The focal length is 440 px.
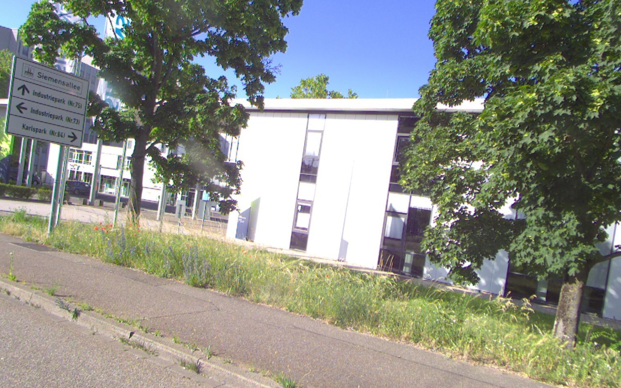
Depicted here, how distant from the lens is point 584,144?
6.10 meters

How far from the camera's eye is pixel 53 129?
11104 millimetres

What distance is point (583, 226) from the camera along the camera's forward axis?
24.3ft

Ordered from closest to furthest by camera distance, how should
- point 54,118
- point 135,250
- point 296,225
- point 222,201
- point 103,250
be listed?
1. point 135,250
2. point 103,250
3. point 54,118
4. point 222,201
5. point 296,225

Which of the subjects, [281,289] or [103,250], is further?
[103,250]

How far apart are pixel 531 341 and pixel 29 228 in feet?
49.7

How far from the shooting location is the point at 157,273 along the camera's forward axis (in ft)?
27.4

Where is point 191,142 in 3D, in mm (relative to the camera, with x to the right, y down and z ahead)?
(-4824, -1988, 17730)

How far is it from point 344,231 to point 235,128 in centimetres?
1168

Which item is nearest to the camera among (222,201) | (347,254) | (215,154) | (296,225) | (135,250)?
(135,250)

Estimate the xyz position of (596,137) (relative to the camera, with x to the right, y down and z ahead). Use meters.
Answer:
(4.55, -0.85, 7.07)

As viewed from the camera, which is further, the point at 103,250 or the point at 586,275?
the point at 103,250

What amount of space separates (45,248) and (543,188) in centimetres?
1087

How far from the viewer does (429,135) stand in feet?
34.9

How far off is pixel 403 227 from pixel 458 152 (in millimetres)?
12320

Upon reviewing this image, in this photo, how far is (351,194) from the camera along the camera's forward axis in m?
23.2

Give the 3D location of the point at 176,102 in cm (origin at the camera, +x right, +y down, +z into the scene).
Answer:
(-417, -274, 1368)

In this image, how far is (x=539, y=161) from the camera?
576cm

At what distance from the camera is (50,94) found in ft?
36.0

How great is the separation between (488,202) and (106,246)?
25.9 feet

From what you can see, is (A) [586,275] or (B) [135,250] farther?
(B) [135,250]

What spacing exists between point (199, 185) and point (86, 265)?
6.56 m

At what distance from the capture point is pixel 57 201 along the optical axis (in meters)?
33.6
